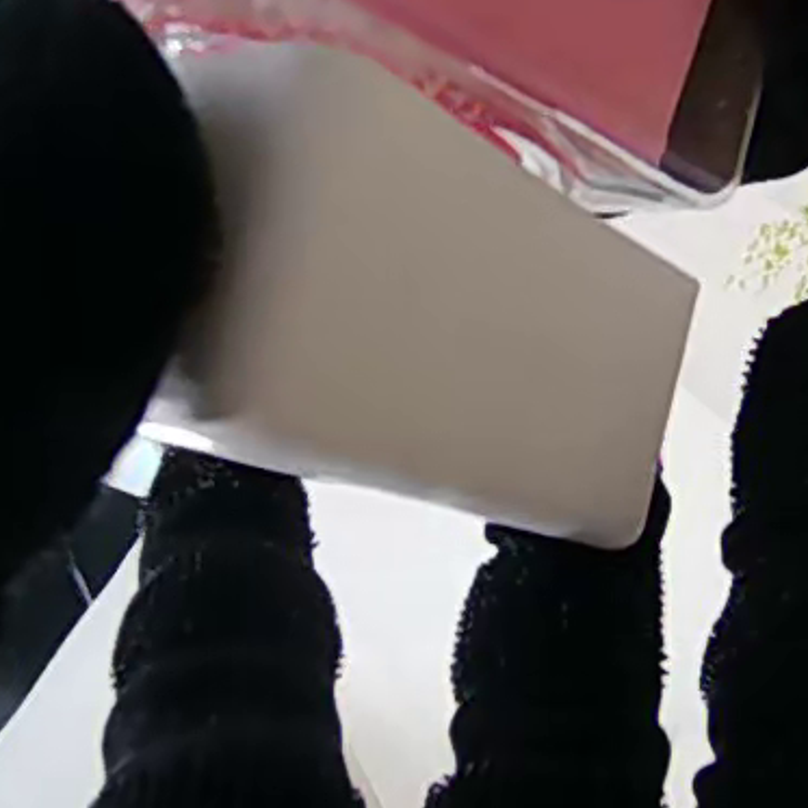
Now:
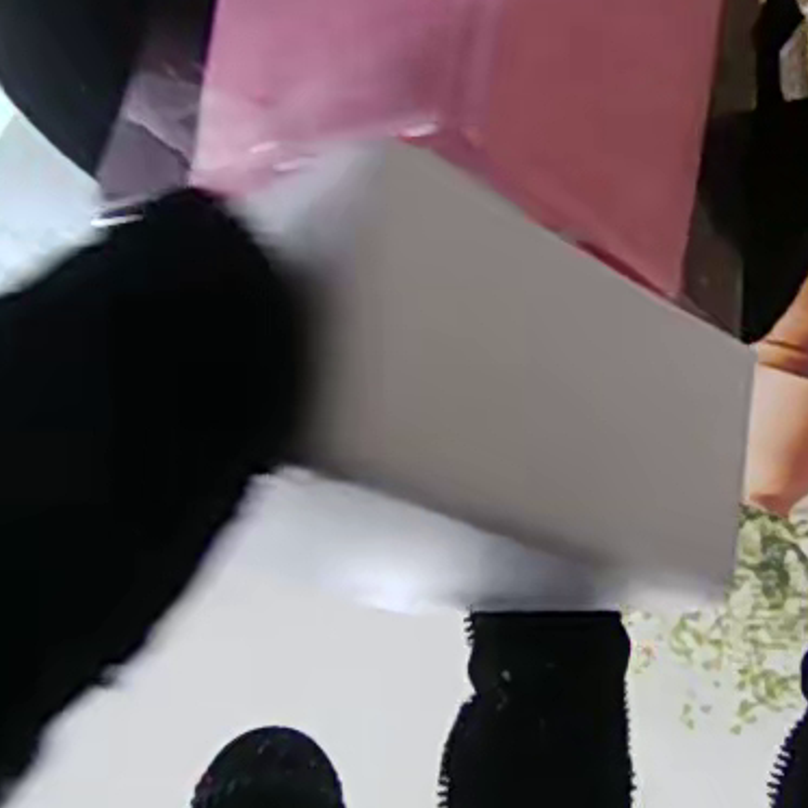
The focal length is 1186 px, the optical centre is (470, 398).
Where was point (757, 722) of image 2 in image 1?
out of view
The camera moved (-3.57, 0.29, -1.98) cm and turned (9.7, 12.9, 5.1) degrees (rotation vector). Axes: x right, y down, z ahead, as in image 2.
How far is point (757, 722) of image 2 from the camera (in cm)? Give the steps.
Same point in image 1: out of view, so can't triangulate
Estimated depth ≈ 64.2 cm
